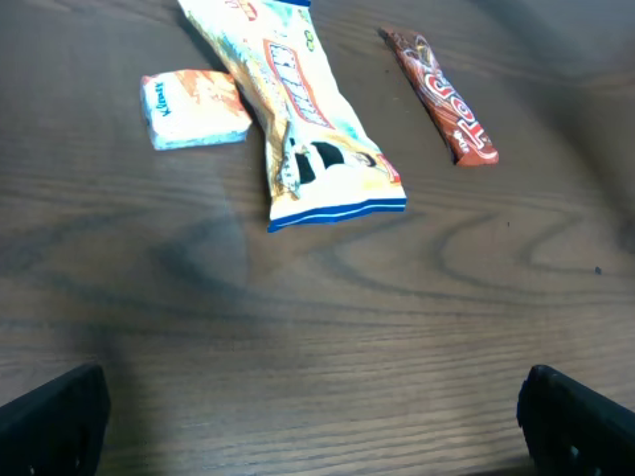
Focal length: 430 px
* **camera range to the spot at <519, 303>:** 36.7 centimetres.
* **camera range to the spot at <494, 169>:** 42.6 centimetres.
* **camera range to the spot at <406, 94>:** 42.8 centimetres.
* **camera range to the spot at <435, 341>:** 32.4 centimetres.
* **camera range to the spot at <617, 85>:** 58.3 centimetres.
